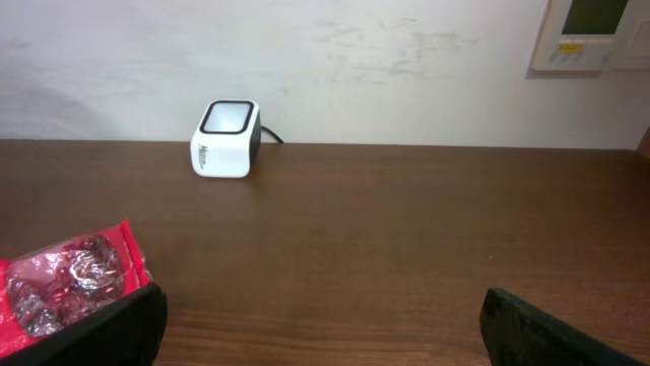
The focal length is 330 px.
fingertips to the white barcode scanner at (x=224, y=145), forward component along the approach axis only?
39.1 cm from the fingertips.
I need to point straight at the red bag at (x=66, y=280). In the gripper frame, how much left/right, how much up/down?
To center the red bag at (x=66, y=280) on the tool axis, the gripper moves 20.8 cm to the left and 11.0 cm down.
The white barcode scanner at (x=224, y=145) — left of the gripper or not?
yes
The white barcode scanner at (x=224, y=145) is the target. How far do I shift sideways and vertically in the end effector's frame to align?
Move the gripper 14.6 cm to the left and 8.2 cm down.
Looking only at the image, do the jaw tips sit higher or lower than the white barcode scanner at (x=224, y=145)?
The jaw tips are lower in the image.
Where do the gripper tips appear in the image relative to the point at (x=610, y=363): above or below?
The gripper tips appear above the point at (x=610, y=363) in the image.
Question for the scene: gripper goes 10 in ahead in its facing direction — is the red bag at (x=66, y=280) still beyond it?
no
